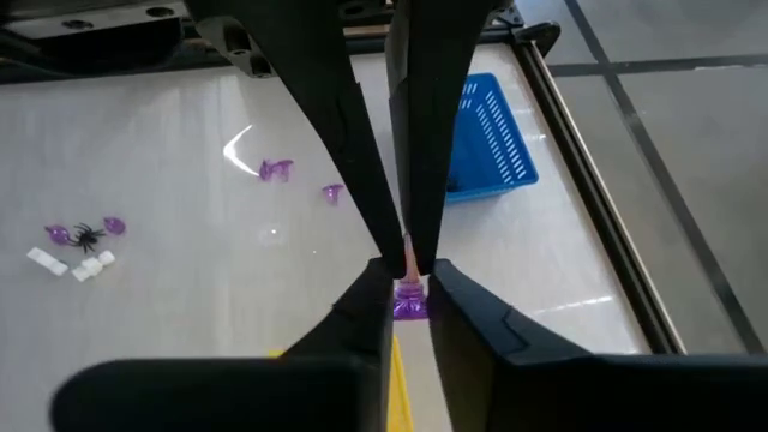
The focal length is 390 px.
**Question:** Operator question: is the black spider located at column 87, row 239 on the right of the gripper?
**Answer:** no

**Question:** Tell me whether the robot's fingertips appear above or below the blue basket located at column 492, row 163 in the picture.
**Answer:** The robot's fingertips appear below the blue basket located at column 492, row 163 in the picture.

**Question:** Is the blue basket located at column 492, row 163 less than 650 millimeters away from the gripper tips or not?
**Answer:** yes

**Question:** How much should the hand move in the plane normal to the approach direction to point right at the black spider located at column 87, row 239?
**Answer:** To center the black spider located at column 87, row 239 on the tool axis, the gripper moves 306 millimeters left and 104 millimeters down.

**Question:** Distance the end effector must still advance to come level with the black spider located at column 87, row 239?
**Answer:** The approach-axis offset between the TCP and the black spider located at column 87, row 239 is 256 millimeters.

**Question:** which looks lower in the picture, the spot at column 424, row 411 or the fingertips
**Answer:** In the picture, the spot at column 424, row 411 appears lower than the fingertips.

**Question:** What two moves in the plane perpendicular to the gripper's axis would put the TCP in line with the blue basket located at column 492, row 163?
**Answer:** In the tool frame, pointing the fingers straight at the blue basket located at column 492, row 163 calls for a shift of 125 millimeters right and 55 millimeters down.

